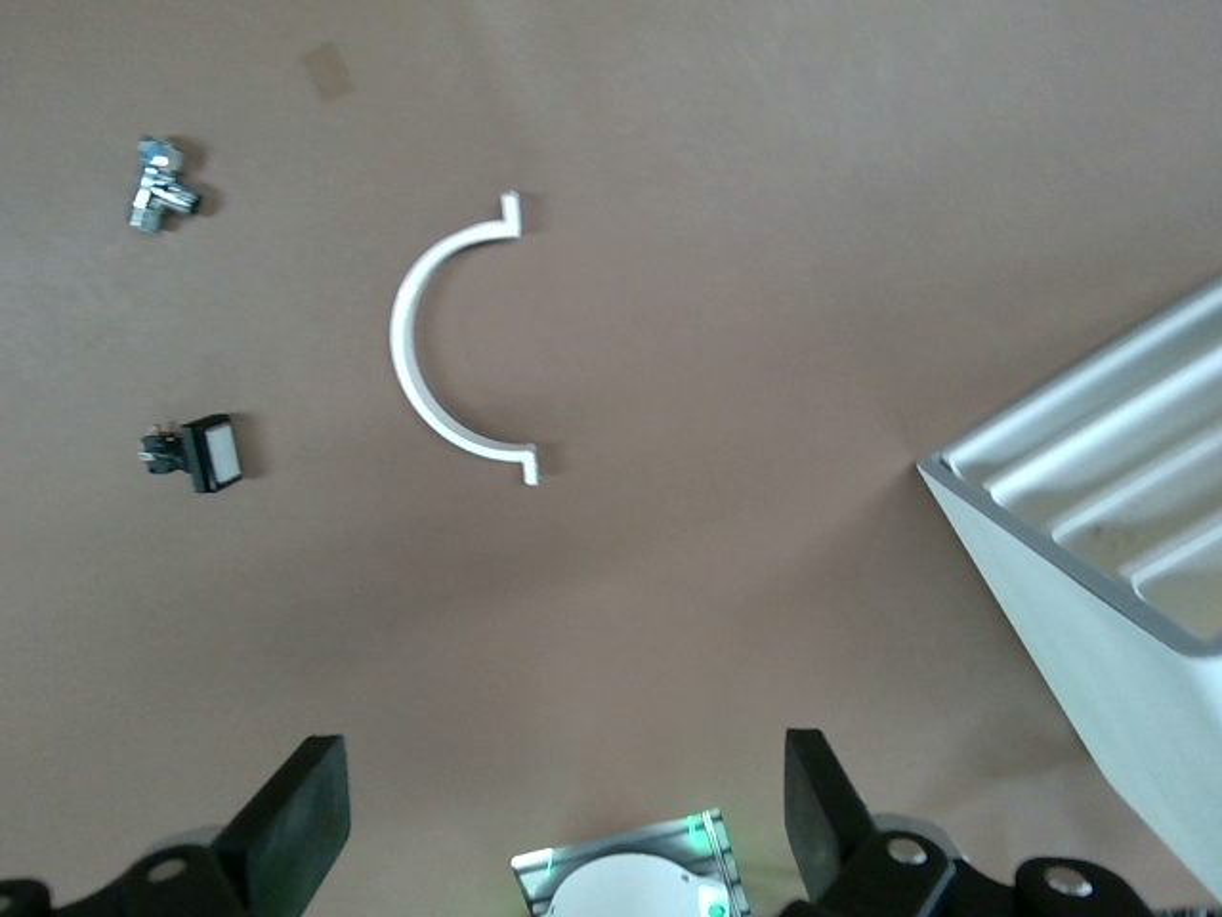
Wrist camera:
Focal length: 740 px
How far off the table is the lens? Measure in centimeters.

~52.5 centimetres

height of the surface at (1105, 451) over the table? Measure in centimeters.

~9.3 centimetres

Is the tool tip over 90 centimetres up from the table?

No

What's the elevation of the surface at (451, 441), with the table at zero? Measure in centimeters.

~2.1 centimetres

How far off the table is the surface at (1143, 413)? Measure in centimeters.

~8.7 centimetres

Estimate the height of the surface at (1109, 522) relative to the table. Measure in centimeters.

~15.8 centimetres

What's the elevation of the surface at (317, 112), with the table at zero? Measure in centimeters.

~0.0 centimetres

